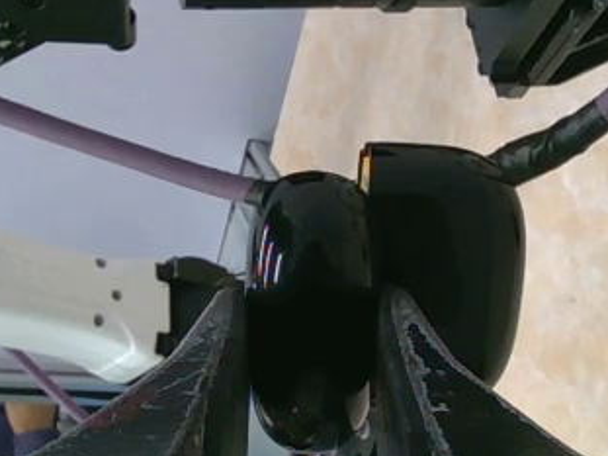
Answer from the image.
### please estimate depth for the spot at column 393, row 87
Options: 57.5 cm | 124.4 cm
57.5 cm

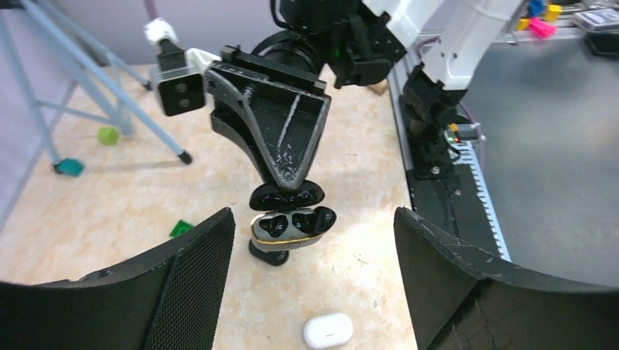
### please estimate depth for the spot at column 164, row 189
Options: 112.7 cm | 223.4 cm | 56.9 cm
56.9 cm

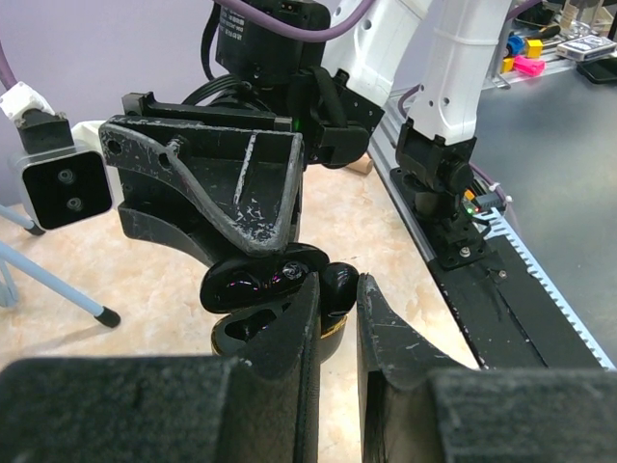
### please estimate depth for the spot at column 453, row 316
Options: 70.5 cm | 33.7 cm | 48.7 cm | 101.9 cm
48.7 cm

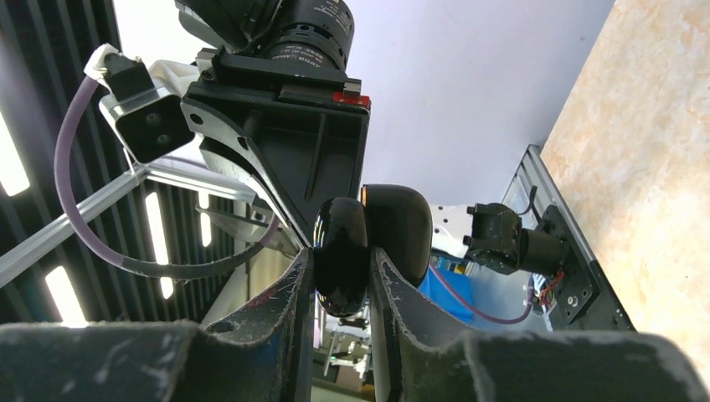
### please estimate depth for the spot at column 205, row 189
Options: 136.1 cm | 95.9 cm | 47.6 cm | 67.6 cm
95.9 cm

